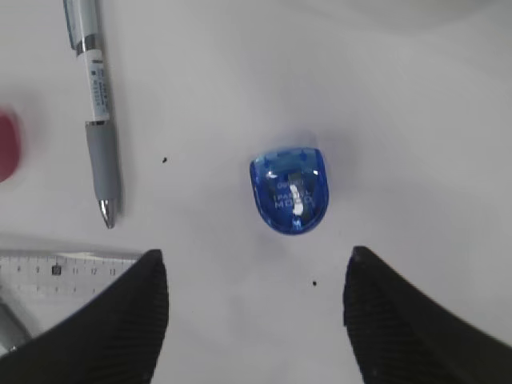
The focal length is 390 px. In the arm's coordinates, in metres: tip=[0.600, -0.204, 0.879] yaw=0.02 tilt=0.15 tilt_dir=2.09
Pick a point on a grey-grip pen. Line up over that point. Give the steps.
Grey-grip pen: at (98, 120)
Where the gripper would land: (261, 188)
Error right in the image: about -0.081 m
Error up in the image: about 0.030 m
Image right, in the arm's axes = (cos(yaw), sin(yaw)) = (cos(0.02), sin(0.02)) = (1.000, 0.020)
Image up, in the arm's axes = (-sin(yaw), cos(yaw)) = (-0.020, 1.000)
Move = error right * image right + error up * image up = -0.081 * (1.000, 0.020) + 0.030 * (-0.020, 1.000) = (-0.082, 0.028) m
New position = tip + move = (0.600, -0.204) + (-0.082, 0.028) = (0.518, -0.176) m
Distance to move = sqrt((-0.082)^2 + 0.028^2) = 0.087 m
Already lined up (within 0.02 m)? 0.087 >= 0.02, so no
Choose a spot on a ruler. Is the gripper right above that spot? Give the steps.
Ruler: at (65, 268)
Where the gripper would land: (261, 188)
Error right in the image: about -0.109 m
Error up in the image: about -0.052 m
Image right, in the arm's axes = (cos(yaw), sin(yaw)) = (cos(0.02), sin(0.02)) = (1.000, 0.020)
Image up, in the arm's axes = (-sin(yaw), cos(yaw)) = (-0.020, 1.000)
Move = error right * image right + error up * image up = -0.109 * (1.000, 0.020) + (-0.052) * (-0.020, 1.000) = (-0.108, -0.054) m
New position = tip + move = (0.600, -0.204) + (-0.108, -0.054) = (0.492, -0.258) m
Distance to move = sqrt((-0.108)^2 + (-0.054)^2) = 0.121 m
Lined up (within 0.02 m)? 0.121 >= 0.02, so no
